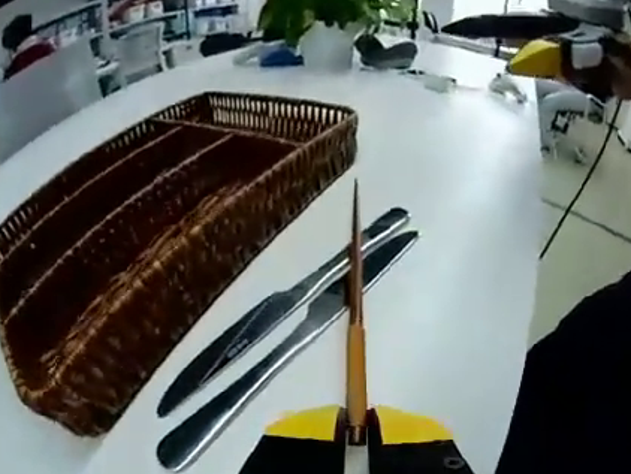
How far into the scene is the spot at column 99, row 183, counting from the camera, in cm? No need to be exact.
Along the camera's viewing axis, the spot at column 99, row 183 is 25 cm out.
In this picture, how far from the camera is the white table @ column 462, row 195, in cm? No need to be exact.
From the lens, the white table @ column 462, row 195 is about 27 cm away.
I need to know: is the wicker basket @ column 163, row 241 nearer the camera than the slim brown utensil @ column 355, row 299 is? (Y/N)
N
